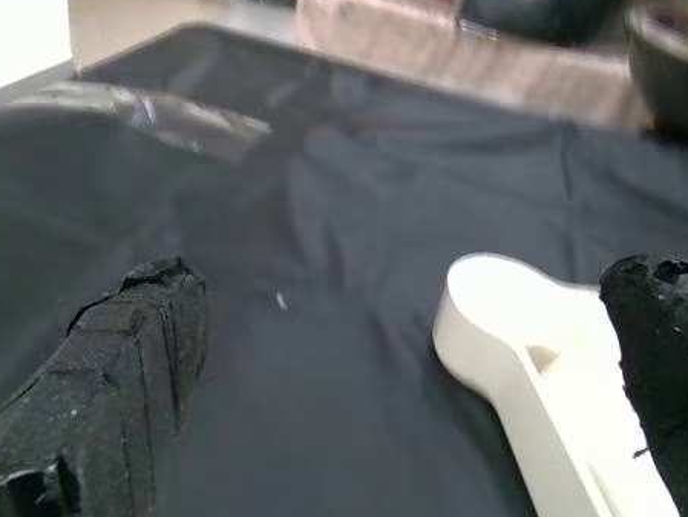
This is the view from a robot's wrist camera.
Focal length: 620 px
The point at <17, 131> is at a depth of 37.7 cm.
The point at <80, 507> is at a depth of 6.3 cm.
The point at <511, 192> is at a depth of 43.3 cm.
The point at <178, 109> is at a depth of 44.1 cm.
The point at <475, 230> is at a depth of 38.2 cm.
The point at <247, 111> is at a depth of 46.2 cm.
